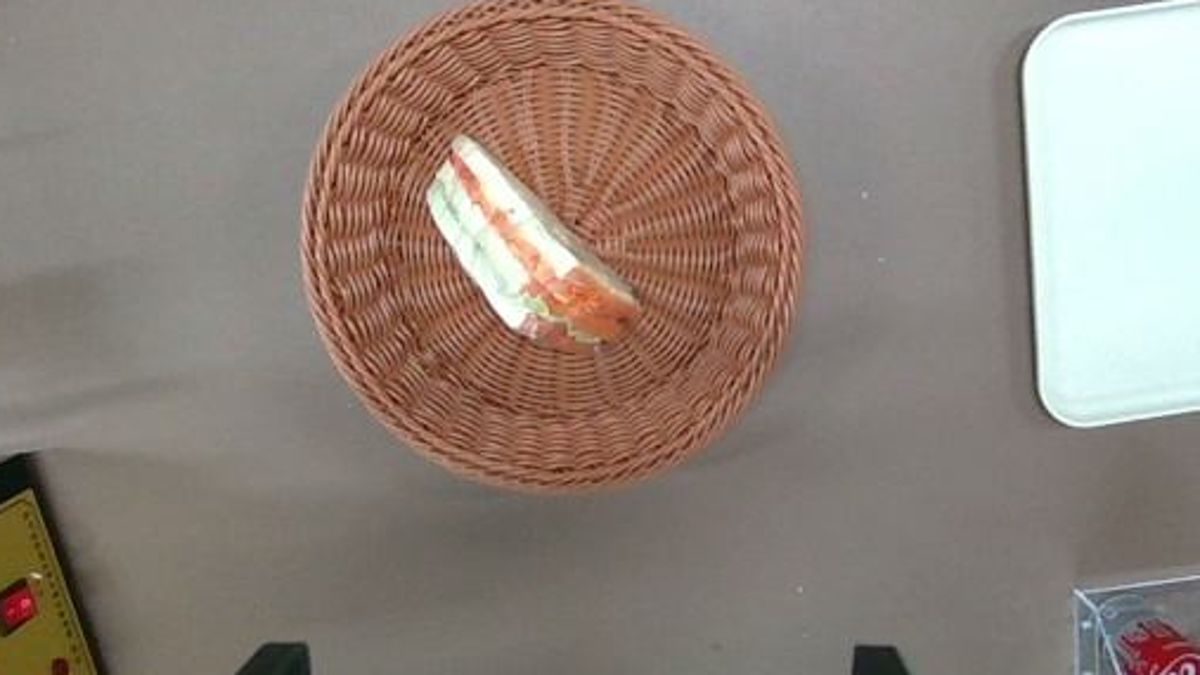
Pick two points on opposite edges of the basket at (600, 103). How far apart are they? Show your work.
True size ≈ 29.1 cm
Opposite edges: (304, 241), (803, 241)
Size in the image = 803 − 304 = 499 px
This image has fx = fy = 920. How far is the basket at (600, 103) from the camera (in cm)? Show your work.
Distance = focal length × true size / size in the image = 920 × 29.1 / 499 = 53.7 cm
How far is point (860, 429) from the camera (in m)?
0.623
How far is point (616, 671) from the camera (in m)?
0.659
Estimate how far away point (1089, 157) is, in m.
0.583
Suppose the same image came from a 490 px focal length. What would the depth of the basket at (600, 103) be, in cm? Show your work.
Distance = focal length × true size / size in the image = 490 × 29.1 / 499 = 28.6 cm
